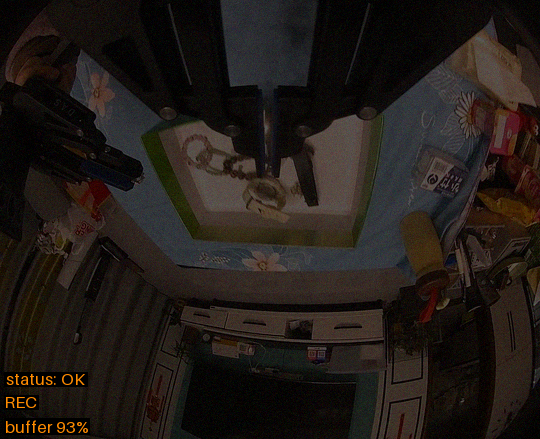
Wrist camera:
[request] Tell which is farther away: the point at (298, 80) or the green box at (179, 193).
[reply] The green box at (179, 193).
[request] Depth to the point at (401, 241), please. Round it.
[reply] About 0.37 m.
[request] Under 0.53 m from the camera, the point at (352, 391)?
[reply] No.
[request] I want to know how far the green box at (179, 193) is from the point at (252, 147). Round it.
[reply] About 0.24 m.
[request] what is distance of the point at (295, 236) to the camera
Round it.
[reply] About 0.32 m.
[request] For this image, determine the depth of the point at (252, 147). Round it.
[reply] About 0.10 m.
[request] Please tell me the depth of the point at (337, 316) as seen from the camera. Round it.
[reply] About 1.56 m.
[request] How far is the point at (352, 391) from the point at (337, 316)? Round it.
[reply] About 0.74 m.
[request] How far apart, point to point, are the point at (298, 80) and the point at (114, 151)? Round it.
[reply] About 0.21 m.
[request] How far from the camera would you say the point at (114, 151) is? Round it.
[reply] About 0.13 m.
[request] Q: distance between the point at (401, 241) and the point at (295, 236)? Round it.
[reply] About 0.24 m.
